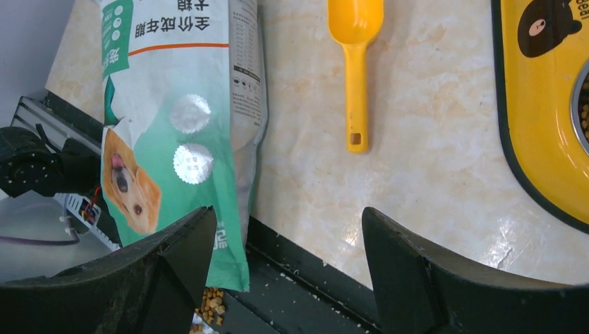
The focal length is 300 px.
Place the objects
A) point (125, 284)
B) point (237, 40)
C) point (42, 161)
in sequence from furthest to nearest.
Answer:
point (42, 161)
point (237, 40)
point (125, 284)

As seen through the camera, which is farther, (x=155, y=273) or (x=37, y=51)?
(x=37, y=51)

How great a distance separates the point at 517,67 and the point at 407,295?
0.282 m

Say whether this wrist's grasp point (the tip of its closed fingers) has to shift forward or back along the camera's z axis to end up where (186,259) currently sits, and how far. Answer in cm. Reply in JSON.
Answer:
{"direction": "back", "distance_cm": 4.3}

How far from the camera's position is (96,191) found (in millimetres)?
493

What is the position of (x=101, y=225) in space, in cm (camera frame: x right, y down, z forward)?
(-32.0, 9.3, 49.4)

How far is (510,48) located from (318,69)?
0.197 meters

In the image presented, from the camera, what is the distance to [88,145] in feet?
1.747

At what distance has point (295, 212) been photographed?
366mm

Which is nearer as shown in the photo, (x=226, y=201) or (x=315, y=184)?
(x=226, y=201)

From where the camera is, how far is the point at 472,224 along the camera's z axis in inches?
11.42

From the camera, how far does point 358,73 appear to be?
0.312m

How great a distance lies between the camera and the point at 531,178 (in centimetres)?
26.8

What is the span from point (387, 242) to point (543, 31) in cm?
26.5

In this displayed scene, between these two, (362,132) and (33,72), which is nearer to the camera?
(362,132)

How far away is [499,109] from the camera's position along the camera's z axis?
0.288 metres

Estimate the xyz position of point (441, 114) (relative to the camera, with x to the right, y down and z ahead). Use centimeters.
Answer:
(15.2, -5.7, 31.0)

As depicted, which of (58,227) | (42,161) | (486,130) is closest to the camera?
(486,130)

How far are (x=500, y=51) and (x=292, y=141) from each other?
0.236 meters

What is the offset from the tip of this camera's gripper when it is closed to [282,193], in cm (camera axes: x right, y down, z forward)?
(-1.1, 0.9, 22.6)

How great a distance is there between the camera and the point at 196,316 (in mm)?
392

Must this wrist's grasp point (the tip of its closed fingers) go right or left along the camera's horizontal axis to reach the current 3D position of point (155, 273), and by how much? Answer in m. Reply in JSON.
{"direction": "left", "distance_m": 0.035}

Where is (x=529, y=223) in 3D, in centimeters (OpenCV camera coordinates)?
(21.5, 5.0, 27.2)

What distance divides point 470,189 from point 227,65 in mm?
278

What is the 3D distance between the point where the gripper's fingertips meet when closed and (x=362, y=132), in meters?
0.193

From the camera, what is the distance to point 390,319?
10.4cm

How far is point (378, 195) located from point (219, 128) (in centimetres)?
18.6
